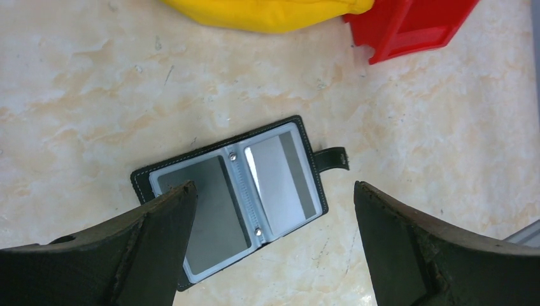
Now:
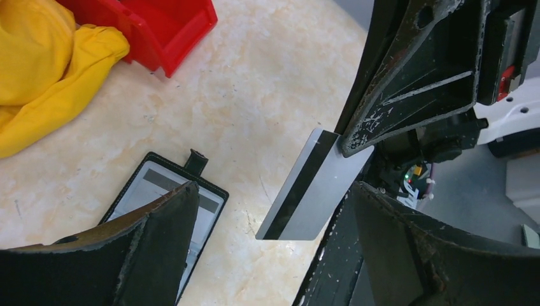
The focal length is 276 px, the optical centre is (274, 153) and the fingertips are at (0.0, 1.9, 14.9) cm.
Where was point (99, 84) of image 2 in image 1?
[316, 21]
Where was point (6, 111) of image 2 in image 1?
out of view
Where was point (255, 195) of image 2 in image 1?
[345, 230]
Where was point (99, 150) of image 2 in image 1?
[263, 78]
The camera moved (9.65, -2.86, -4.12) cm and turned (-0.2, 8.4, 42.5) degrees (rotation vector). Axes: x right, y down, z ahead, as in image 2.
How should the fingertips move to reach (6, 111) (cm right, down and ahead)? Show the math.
In image 1: out of view, so can't triangulate
Depth ≈ 24.2 cm
Right of the camera ≈ -23.9 cm
Down from the camera ≈ -3.7 cm
Offset = (right, down, depth) - fingertips = (-23.9, -3.7, 24.2) - (0.0, 1.9, 14.9) = (-23.9, -5.6, 9.3) cm
Would the fingertips close on that exact spot? no
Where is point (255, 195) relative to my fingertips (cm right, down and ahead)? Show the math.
In image 1: (345, 230)
Lens distortion: small
Corrected for the turn = (345, 230) rotated by (0.2, -8.4, -42.5) degrees = (338, 175)
Parallax in x = 338 - 255 = 83 px
Pixels from centre = 338 - 274 = 64 px
Depth = (focal length * move right - pixels from centre * move ahead) / parallax = (276 * 9.65 - 64 * (-4.12)) / 83 = (2663.4 - (-263.68)) / 83 = 2927.08 / 83 = 35.3 cm
Right of the camera = (x - centre x) * depth / focal length = (255 - 274) * 35.3 / 276 = -2.4 cm
Down from the camera = (y - centre y) * depth / focal length = (195 - 153) * 35.3 / 276 = 5.4 cm
Offset = (right, down, depth) - fingertips = (-2.4, 5.4, 35.3) - (0.0, 1.9, 14.9) = (-2.4, 3.5, 20.4) cm
Would the fingertips close on that exact spot? no
